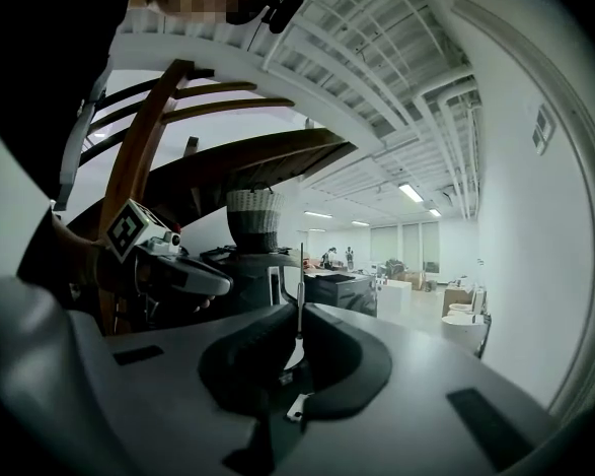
| the surface at (429, 146) range from camera (m) | 1.54 |
| the surface at (335, 197) range from camera (m) | 3.91 |
| the surface at (280, 251) range from camera (m) | 1.25 |
| the surface at (416, 173) range from camera (m) | 2.24 |
| the surface at (391, 158) range from camera (m) | 2.09 |
| the surface at (373, 257) range from camera (m) | 5.34 |
| estimated depth of the surface at (425, 160) (m) | 1.87 |
| range the surface at (429, 146) to the surface at (416, 173) (m) | 0.77 |
